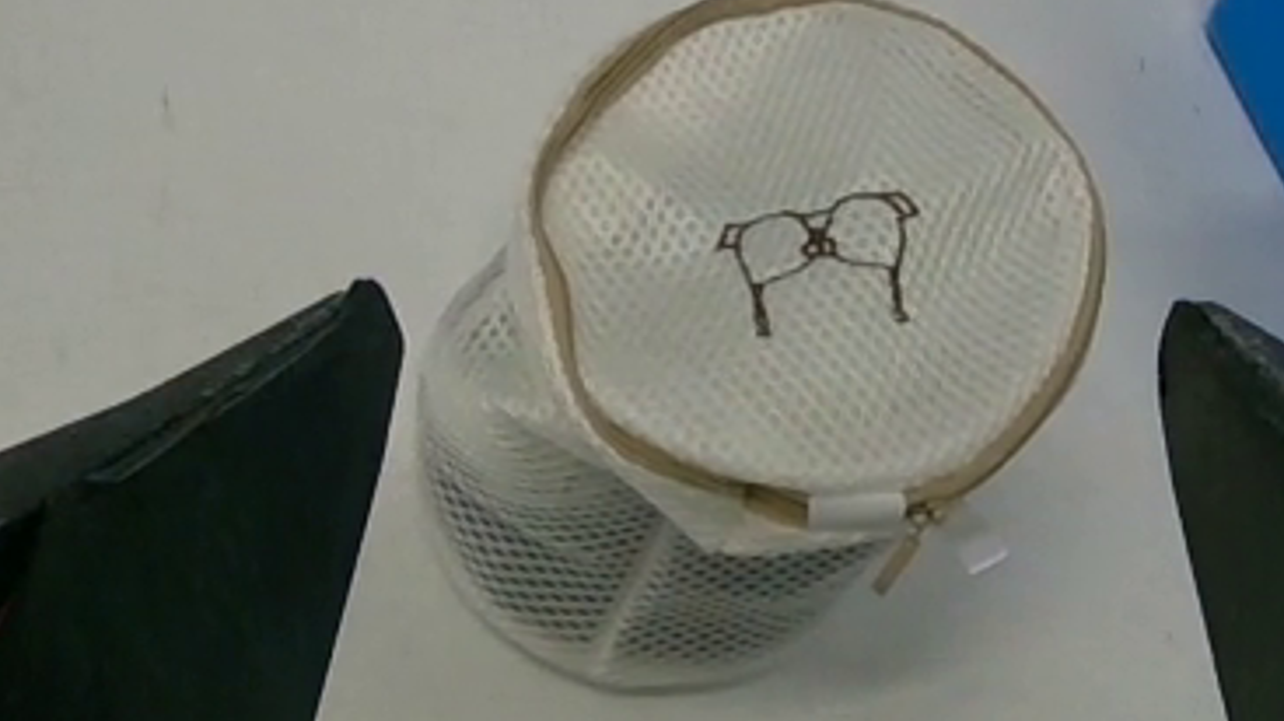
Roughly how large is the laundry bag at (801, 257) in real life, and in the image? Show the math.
True span ≈ 22.4 cm
Endpoints: (598, 680), (919, 15)
Span in the image = √((919 − 598)² + (680 − 15)²) = 738 px
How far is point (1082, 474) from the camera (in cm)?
53.4
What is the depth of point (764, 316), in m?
0.359
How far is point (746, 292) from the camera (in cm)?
36.1
